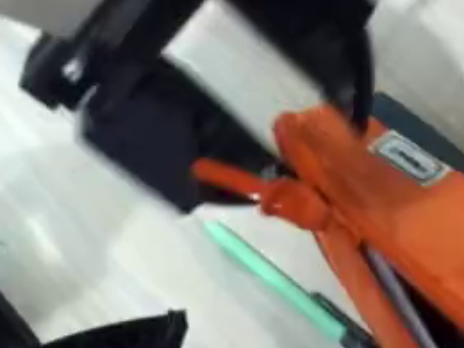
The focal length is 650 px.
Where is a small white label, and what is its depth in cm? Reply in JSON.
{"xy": [395, 147], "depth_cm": 31.5}
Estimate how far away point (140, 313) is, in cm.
42.7
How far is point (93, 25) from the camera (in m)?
0.206
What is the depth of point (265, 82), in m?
0.395
